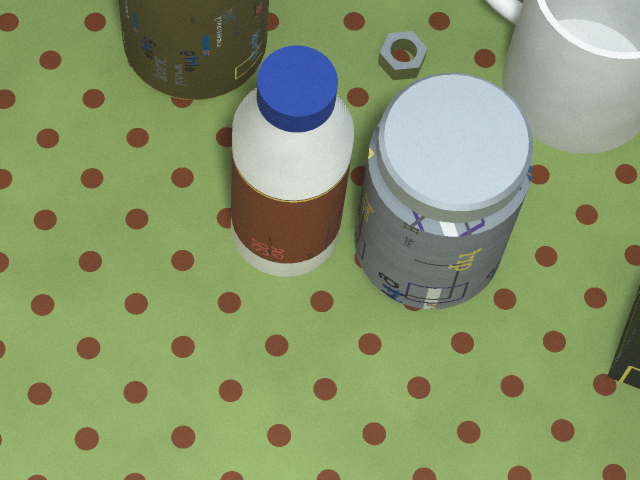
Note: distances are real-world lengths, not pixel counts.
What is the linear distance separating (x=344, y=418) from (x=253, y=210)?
0.099 metres

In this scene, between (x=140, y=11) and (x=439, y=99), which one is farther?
(x=140, y=11)

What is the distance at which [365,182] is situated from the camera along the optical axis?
697mm

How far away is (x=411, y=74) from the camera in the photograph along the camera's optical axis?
79.1cm

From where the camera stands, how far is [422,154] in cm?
66.3

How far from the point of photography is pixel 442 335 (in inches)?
29.33

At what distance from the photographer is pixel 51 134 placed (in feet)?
2.538

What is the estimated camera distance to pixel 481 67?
0.799m

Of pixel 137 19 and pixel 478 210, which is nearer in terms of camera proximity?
pixel 478 210

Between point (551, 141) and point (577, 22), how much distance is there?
0.065m

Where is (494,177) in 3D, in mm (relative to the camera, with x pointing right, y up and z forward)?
(67, 24, 660)

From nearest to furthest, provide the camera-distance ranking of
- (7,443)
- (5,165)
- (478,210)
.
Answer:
(478,210), (7,443), (5,165)

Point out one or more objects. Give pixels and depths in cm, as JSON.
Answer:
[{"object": "bottle", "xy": [290, 164], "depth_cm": 66.0}, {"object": "nut", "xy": [405, 44], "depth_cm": 79.6}]

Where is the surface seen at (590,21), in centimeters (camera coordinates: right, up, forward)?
(12.7, 10.2, 80.7)

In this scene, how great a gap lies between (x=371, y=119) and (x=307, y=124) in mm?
147

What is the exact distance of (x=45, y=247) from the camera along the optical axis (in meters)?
0.752

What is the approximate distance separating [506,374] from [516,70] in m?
0.136

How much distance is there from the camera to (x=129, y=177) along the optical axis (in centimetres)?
76.7
